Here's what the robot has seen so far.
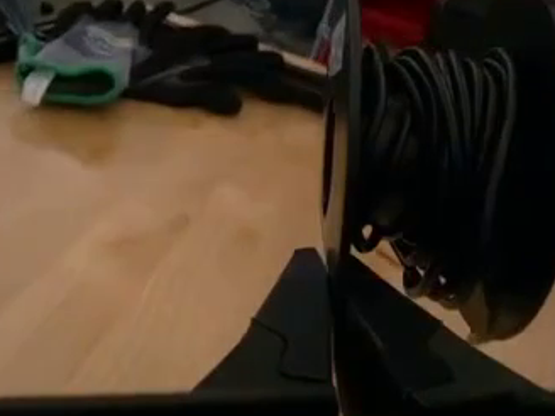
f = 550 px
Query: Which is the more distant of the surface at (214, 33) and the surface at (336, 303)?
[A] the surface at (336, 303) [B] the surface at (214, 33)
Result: B
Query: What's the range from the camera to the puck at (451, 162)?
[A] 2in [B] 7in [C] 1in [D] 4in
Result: D
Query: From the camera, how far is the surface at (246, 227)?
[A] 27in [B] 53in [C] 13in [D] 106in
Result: C
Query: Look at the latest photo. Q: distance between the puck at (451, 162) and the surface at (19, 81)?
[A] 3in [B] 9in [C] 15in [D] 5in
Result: C
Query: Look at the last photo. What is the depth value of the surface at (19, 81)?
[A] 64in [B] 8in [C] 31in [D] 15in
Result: D
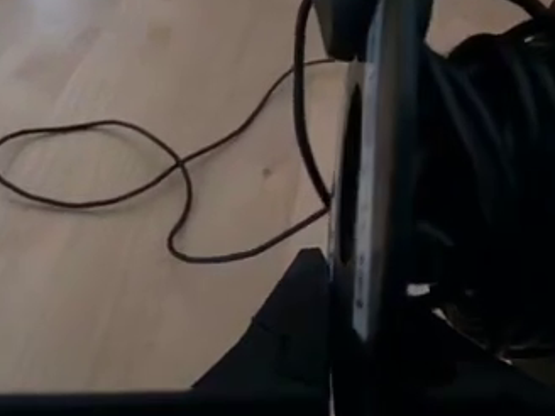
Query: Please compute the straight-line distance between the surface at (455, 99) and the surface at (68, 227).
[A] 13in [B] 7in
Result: B
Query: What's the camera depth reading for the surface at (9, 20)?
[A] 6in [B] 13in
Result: B
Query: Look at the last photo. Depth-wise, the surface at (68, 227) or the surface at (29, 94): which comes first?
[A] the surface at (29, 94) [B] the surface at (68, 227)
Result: B
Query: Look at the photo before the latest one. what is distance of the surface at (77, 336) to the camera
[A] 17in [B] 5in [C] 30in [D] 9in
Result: D
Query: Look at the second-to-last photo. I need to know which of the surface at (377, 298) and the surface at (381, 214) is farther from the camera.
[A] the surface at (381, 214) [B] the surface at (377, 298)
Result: A
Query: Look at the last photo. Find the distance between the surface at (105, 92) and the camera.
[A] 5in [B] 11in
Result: B
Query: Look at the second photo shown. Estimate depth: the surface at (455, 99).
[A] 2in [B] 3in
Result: B
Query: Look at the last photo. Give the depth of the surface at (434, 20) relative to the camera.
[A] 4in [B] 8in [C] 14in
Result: C
